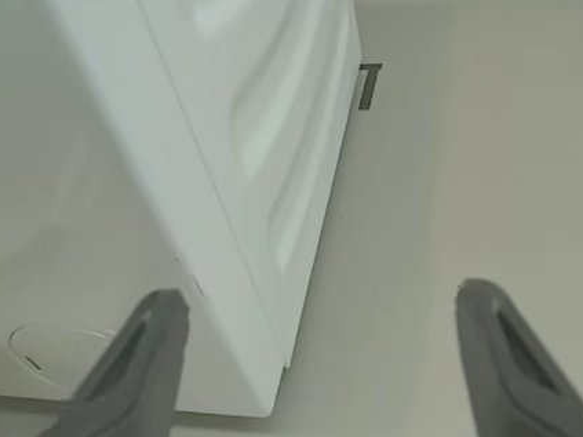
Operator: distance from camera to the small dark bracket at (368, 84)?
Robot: Roughly 73.7 cm.
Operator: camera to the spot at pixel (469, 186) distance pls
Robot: About 60.6 cm.
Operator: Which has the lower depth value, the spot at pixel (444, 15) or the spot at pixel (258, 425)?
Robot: It's the spot at pixel (258, 425).
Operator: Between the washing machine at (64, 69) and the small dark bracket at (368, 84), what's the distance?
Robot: Roughly 51.6 cm.
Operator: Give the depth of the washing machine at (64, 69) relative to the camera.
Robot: 25.8 cm from the camera.
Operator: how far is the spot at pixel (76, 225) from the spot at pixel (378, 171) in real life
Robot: It comes to 36.6 cm.
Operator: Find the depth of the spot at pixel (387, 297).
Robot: It's roughly 54.4 cm from the lens.
